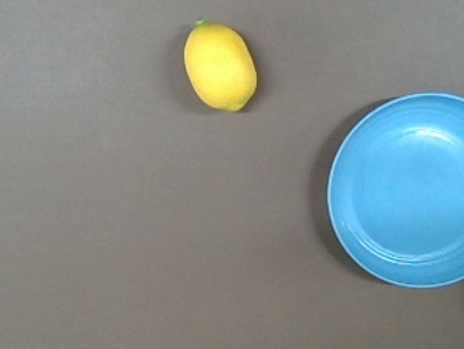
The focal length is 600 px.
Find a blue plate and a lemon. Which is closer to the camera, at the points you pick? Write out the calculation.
Blue plate: at (426, 179), depth ~ 61.3 cm
Lemon: at (220, 68), depth ~ 55.0 cm
Compare the depths: 55.0 < 61.3
Answer: lemon
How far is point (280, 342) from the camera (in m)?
0.646
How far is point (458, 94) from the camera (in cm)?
60.8
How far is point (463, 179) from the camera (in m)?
0.612
